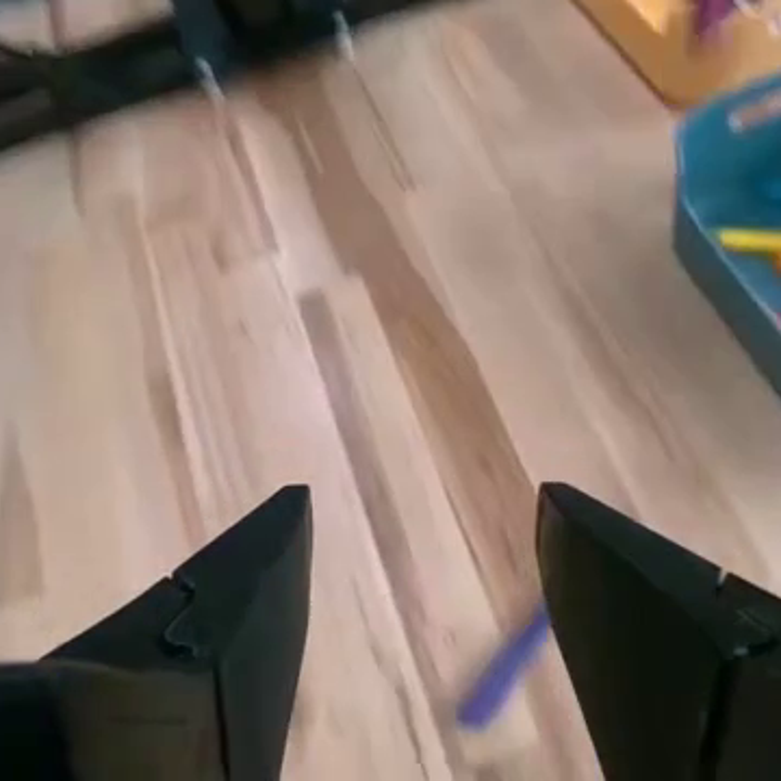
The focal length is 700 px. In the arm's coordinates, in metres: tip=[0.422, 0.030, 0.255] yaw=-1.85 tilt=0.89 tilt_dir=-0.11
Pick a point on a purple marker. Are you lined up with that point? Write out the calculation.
Purple marker: at (502, 667)
Where the gripper would land, going straight down: (503, 693)
Offset right in the picture ≈ 0.000 m
Offset up in the picture ≈ 0.011 m
Picture right, in the arm's axes = (cos(yaw), sin(yaw)) = (cos(-1.85), sin(-1.85)) = (-0.276, -0.961)
Picture up, in the arm's axes = (-sin(yaw), cos(yaw)) = (0.961, -0.276)
Move = offset right × picture right + offset up × picture up = 0.000 × (-0.276, -0.961) + 0.011 × (0.961, -0.276) = (0.011, -0.003) m
Target = tip + move = (0.422, 0.030) + (0.011, -0.003) = (0.433, 0.027) m
Distance to move = √(0.011² + (-0.003)²) = 0.011 m
Lined up (within 0.02 m)? 0.011 < 0.02, so yes
